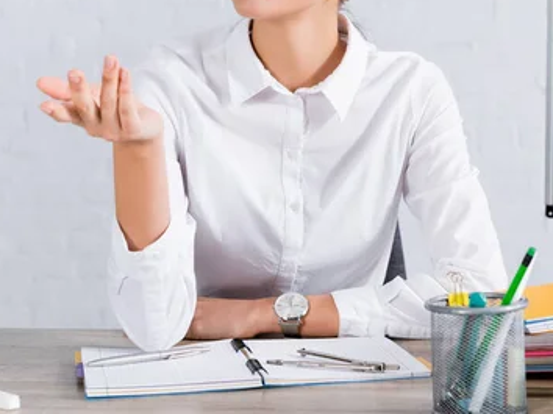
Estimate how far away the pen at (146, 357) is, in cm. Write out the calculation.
Edge pixels: (85, 362), (209, 349)
True span across the view ≈ 12.9 cm
Span in pixels = √((209 - 85)² + (362 - 349)²) = 125 px
Focal length ≈ 1880 px
Distance = focal length × true span / span in pixels = 1880 × 12.9 / 125 = 194.0 cm
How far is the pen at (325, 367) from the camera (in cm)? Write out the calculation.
Edge pixels: (265, 361), (385, 370)
True span across the view ≈ 12.2 cm
Span in pixels = √((385 - 265)² + (370 - 361)²) = 120 px
Distance = focal length × true span / span in pixels = 1880 × 12.2 / 120 = 191.1 cm
